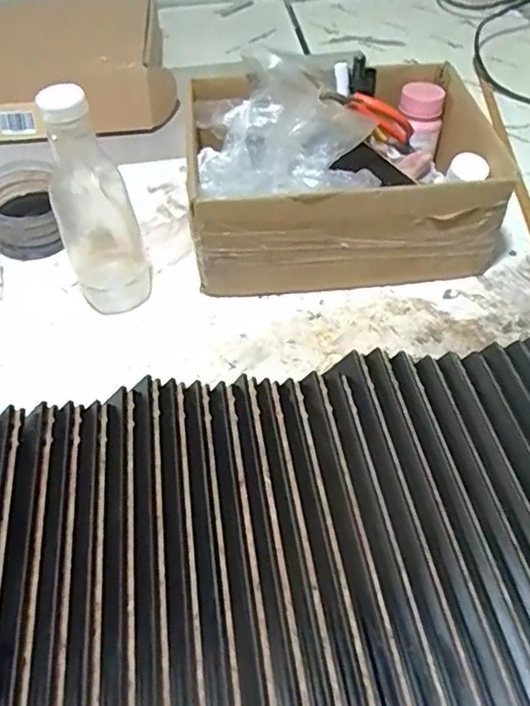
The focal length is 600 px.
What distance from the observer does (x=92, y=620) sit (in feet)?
1.327

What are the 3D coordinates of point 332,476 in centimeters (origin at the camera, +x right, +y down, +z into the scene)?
(5.1, 9.5, 46.5)

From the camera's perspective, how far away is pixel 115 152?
842 millimetres

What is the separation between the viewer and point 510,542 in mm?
430

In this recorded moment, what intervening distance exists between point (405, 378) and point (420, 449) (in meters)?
0.070

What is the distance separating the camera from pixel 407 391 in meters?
0.513

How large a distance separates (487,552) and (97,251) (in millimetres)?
468

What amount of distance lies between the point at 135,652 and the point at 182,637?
0.032 meters

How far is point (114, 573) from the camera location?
0.426 metres

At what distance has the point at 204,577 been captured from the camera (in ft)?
1.377

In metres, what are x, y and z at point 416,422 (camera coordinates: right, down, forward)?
(0.123, 0.056, 0.494)

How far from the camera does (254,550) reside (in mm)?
429

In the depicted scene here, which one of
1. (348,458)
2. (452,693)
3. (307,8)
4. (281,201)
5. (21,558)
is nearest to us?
(452,693)

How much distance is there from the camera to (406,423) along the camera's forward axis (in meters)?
0.493

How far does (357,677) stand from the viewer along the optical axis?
37.4 cm

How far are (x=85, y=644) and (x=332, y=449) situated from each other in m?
0.222

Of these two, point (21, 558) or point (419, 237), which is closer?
point (21, 558)

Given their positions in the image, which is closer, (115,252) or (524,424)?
(524,424)

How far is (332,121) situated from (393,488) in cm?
35.9

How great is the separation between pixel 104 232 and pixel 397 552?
0.420 meters

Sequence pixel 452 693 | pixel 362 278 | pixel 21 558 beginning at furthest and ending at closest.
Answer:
1. pixel 362 278
2. pixel 21 558
3. pixel 452 693

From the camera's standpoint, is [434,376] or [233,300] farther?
[233,300]

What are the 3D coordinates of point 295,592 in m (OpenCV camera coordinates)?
(0.021, 0.162, 0.410)
